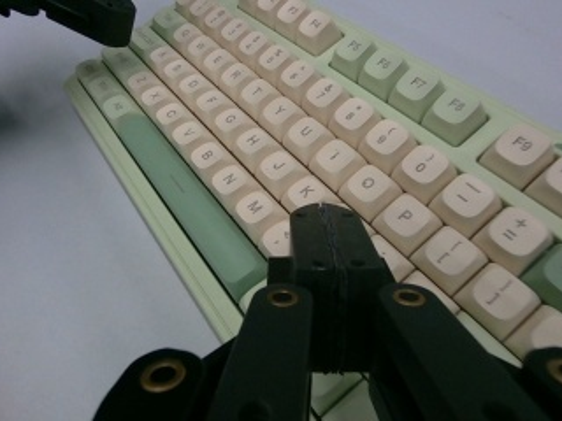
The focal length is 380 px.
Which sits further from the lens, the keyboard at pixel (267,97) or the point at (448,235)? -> the keyboard at pixel (267,97)
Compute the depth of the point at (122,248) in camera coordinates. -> 0.191 m
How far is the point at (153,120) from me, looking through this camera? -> 0.197 m
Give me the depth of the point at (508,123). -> 0.144 m
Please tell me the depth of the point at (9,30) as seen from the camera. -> 0.342 m
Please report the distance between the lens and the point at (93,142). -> 0.237 m
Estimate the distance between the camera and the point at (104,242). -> 0.195 m
